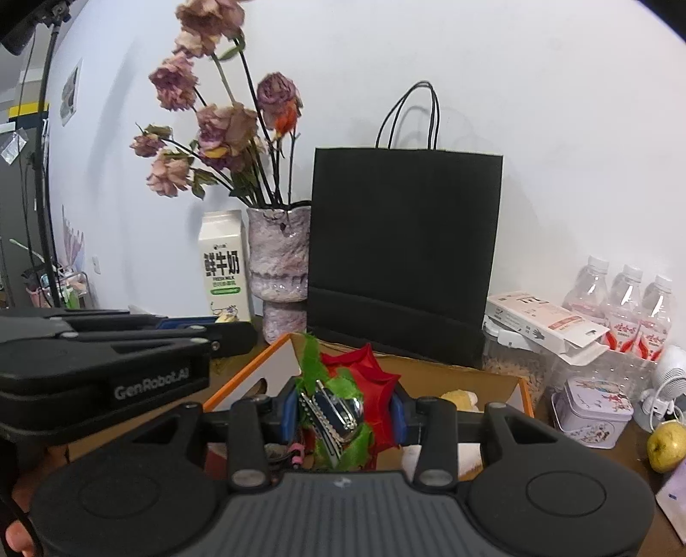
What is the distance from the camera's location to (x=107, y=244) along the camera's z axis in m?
1.062

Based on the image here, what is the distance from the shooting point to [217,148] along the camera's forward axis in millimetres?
345

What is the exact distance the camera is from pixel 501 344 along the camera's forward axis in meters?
0.350

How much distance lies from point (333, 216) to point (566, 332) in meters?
0.324

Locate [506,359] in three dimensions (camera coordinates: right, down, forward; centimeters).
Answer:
(21.1, 6.4, 37.2)

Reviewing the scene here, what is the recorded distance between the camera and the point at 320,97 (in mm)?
462

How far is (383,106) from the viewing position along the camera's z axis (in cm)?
42.3

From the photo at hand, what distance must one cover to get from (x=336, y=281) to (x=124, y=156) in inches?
37.90

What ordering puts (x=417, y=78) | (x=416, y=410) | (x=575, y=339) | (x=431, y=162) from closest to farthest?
(x=416, y=410), (x=575, y=339), (x=431, y=162), (x=417, y=78)

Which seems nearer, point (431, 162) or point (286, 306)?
point (431, 162)

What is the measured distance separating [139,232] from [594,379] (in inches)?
47.88

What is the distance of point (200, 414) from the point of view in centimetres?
8.4

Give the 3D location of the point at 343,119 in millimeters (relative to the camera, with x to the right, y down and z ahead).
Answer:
(0, -315, 461)

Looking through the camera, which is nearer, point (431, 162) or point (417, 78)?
point (431, 162)

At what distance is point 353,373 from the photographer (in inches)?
4.74

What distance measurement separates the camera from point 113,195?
91.8 cm

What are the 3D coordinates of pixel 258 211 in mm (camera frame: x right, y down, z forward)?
(-125, -145, 444)

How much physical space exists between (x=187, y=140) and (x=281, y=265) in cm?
49.3

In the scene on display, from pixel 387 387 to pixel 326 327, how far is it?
362mm

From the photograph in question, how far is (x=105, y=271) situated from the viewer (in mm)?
1149

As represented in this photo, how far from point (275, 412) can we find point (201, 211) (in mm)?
735

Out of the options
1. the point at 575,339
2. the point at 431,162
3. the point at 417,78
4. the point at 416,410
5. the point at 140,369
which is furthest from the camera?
the point at 417,78

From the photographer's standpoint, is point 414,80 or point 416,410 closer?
point 416,410
